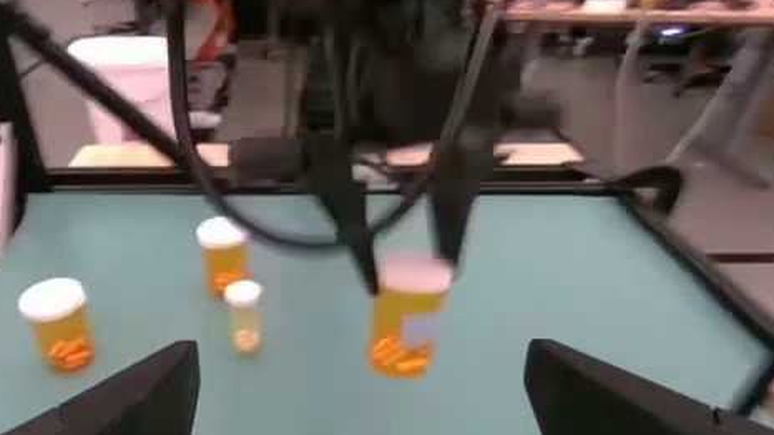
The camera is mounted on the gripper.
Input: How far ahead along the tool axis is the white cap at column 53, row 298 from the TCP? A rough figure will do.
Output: around 11 inches
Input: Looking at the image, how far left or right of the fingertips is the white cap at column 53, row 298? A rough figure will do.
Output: 8 inches left
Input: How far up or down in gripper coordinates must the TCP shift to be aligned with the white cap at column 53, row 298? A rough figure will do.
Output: 4 inches down
